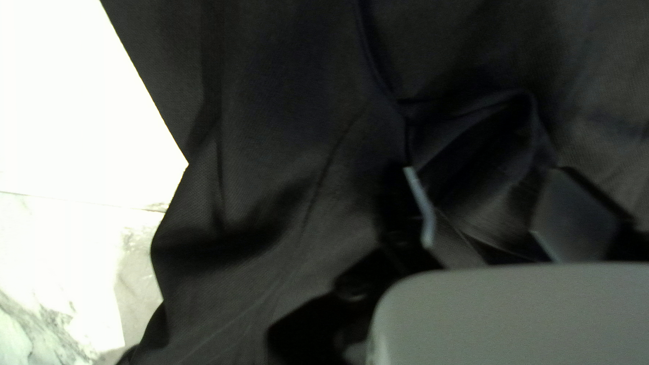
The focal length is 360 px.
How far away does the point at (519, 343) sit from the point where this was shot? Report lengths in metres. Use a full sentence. From the lens, the point at (519, 343) is about 0.063 m away.
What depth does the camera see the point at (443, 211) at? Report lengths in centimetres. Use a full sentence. From the lens, the point at (443, 211) is about 16.3 cm away.
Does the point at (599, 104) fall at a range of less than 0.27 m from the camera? yes
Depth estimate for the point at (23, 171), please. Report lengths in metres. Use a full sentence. The camera is separated from the point at (23, 171) by 0.156 m.
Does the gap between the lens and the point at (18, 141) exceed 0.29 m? no
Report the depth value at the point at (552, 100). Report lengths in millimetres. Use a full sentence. The point at (552, 100) appears at a camera distance of 140 mm.
